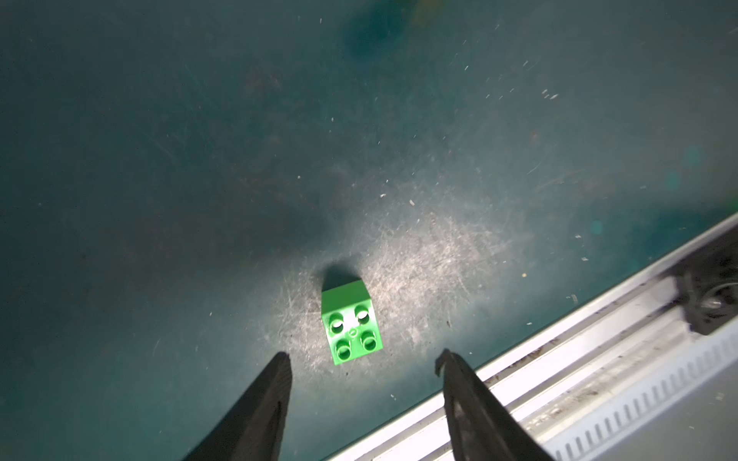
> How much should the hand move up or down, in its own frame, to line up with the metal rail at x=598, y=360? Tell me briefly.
It's 11.5 cm down.
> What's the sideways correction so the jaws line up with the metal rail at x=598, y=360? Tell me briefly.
Approximately 20.6 cm right.
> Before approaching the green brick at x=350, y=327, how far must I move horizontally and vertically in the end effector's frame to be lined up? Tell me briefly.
You'd move 0.9 cm left and 3.1 cm down.
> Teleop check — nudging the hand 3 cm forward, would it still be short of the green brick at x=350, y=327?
Yes
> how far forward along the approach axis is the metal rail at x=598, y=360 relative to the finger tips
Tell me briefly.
9.0 cm more.
